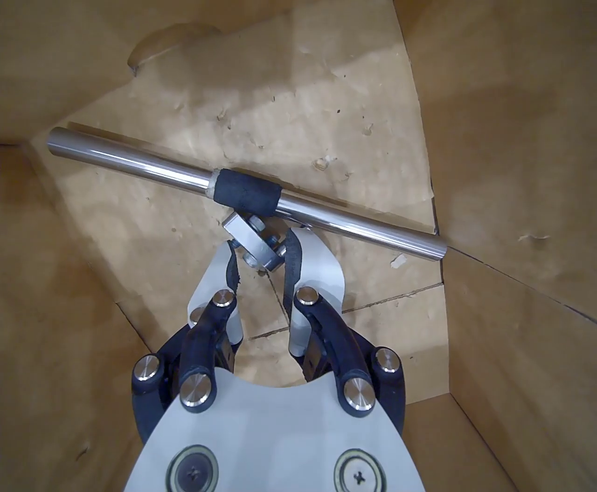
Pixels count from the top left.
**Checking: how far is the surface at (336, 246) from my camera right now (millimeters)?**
163 millimeters

